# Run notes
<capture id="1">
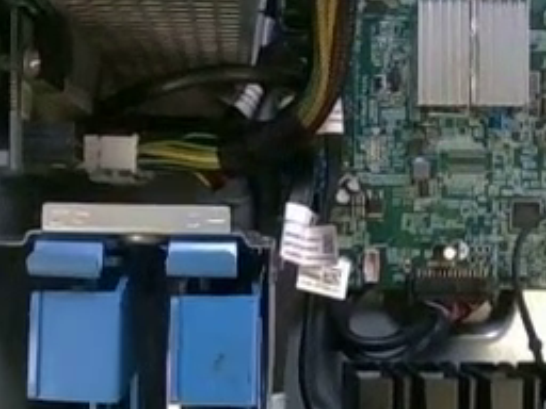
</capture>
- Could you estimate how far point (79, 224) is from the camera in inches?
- 7.6 inches
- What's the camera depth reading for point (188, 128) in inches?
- 11.5 inches
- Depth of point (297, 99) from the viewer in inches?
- 10.3 inches
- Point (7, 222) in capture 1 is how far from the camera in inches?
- 7.8 inches
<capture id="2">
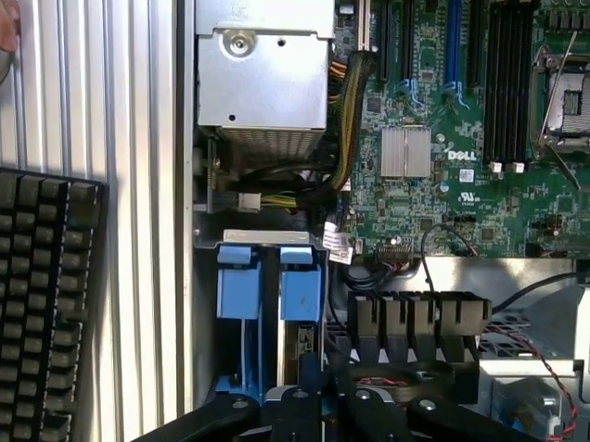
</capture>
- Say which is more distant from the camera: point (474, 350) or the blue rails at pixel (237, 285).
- point (474, 350)
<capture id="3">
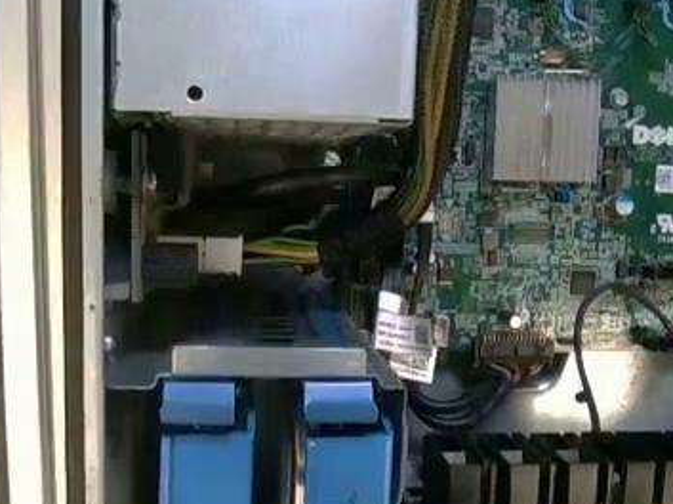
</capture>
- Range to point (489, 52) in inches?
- 12.0 inches
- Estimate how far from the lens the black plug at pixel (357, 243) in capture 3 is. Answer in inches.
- 9.4 inches
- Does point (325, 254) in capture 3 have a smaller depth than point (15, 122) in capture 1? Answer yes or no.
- no
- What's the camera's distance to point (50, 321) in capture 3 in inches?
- 12.3 inches
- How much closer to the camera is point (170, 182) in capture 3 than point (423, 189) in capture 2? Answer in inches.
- 5.3 inches
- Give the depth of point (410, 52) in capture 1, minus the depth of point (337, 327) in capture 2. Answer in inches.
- 2.3 inches
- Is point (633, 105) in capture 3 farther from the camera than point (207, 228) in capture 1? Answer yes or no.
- yes
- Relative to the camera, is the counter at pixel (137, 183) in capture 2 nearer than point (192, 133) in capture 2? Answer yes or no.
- no
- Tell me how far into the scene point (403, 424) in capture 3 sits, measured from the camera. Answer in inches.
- 7.0 inches
